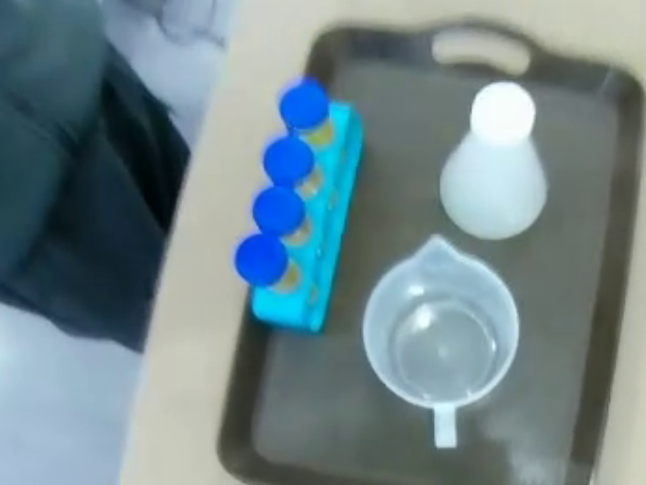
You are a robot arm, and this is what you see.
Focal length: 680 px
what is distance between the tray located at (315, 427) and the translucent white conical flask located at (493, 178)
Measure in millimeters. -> 235 millimeters
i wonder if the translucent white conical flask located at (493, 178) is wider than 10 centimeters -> Nope
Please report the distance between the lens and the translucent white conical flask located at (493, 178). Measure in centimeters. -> 44.7 centimeters
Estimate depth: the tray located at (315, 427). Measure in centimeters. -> 53.2 centimeters
